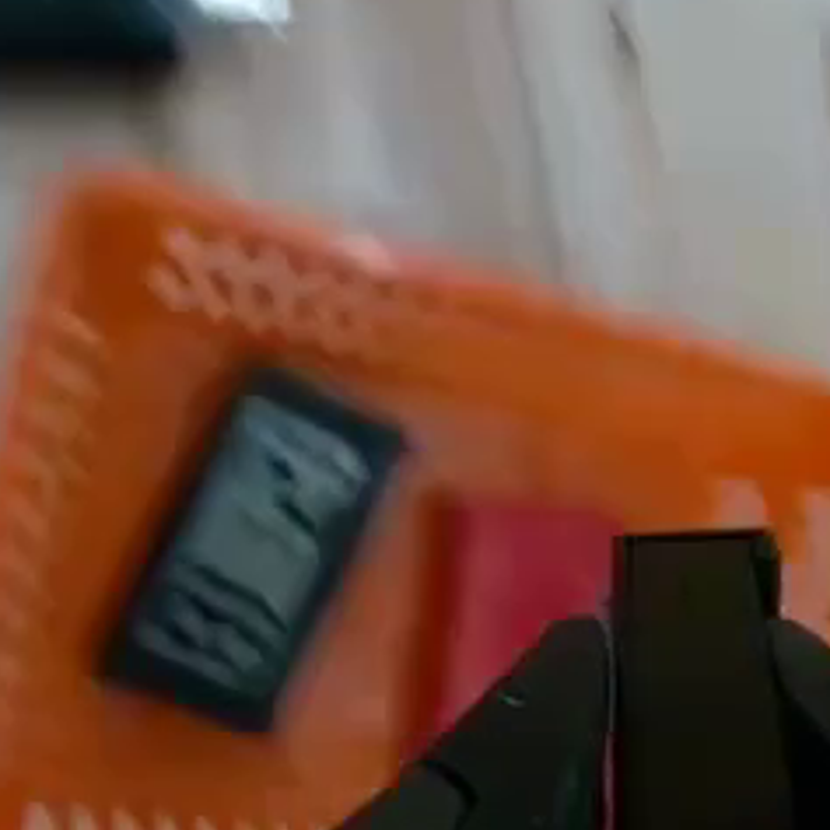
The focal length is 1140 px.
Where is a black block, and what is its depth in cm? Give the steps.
Position in the image: (253, 569)
Edges: (178, 703), (328, 398)
Apparent size = sqrt((328 - 178)^2 + (703 - 398)^2) = 340 px
Actual size: about 5.9 cm
Depth = focal length * actual size / apparent size = 1140 * 5.9 / 340 = 19.8 cm
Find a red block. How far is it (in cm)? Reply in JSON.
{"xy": [495, 614], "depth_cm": 21.6}
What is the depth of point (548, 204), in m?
0.24
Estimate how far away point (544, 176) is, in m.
0.24
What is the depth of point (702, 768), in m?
0.08
